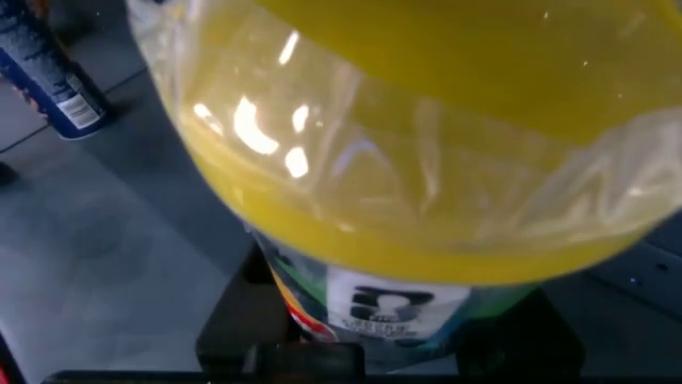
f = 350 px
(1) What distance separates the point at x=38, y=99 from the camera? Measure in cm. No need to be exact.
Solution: About 34 centimetres.
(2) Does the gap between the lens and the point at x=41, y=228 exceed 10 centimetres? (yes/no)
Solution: yes
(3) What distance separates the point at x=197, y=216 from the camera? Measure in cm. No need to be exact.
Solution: I'd estimate 30 centimetres.
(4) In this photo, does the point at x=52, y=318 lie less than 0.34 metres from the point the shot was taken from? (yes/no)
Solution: yes
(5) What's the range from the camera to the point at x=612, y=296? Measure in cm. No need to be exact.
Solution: About 22 centimetres.
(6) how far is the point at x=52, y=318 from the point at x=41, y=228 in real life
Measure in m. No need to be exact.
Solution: 0.10 metres or so.
